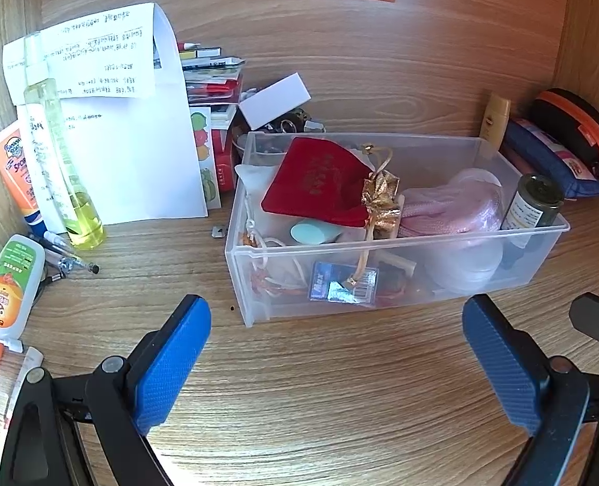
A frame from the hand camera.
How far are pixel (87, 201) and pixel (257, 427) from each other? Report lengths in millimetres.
about 254 millimetres
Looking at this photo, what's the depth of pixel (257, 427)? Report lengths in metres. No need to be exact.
about 0.17 metres
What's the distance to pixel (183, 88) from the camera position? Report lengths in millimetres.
about 227 millimetres
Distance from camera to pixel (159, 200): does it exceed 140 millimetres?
yes
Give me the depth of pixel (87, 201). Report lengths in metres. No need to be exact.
about 0.26 metres
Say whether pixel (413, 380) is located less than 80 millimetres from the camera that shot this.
no
